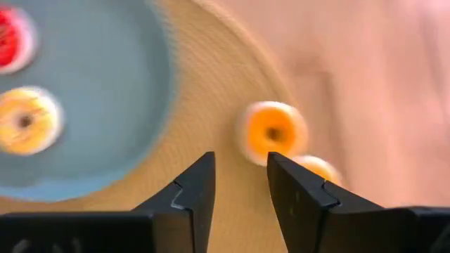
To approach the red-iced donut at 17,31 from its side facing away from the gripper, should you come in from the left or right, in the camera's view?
Left
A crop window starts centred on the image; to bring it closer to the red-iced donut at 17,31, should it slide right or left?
Left
